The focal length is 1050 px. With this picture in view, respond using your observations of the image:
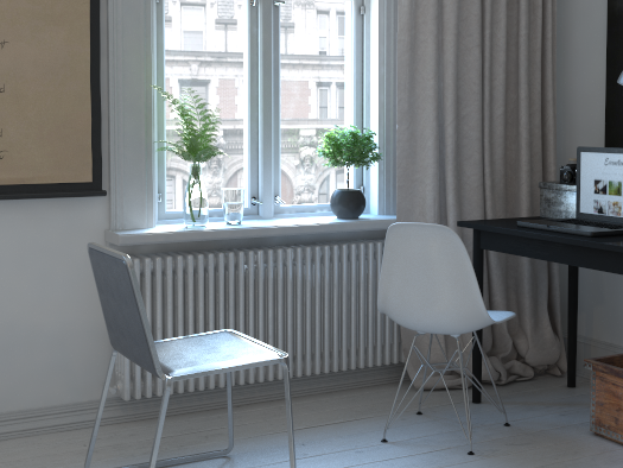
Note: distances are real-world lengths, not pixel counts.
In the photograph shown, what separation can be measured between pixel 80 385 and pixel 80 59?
49.2 inches

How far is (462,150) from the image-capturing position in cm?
459

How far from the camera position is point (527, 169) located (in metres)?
4.66

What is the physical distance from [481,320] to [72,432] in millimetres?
1595

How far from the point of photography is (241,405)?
4404 mm

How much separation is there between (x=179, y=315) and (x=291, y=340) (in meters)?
0.51

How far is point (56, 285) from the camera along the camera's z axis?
406cm

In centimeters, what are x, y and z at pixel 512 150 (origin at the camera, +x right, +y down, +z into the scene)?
(91, -38, 474)

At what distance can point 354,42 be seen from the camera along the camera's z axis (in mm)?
4672

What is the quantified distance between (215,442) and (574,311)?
1.71m

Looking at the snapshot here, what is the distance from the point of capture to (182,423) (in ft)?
13.6

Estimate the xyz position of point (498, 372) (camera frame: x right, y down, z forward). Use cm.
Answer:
(83, 61, 466)

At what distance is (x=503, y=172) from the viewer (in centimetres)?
467

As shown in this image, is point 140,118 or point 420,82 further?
point 420,82

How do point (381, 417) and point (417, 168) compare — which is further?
point (417, 168)

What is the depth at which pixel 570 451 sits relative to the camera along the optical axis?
3768 millimetres

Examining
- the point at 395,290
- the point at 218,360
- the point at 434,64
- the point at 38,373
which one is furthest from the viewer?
the point at 434,64

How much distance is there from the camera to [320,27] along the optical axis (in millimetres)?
4606

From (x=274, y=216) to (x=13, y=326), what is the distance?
46.1 inches

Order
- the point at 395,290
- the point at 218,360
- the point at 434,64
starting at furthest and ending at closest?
the point at 434,64, the point at 395,290, the point at 218,360

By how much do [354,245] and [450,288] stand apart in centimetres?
85

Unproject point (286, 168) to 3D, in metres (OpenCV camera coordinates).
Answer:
(-0.11, -0.29, 4.60)

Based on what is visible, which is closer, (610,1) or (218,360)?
(218,360)
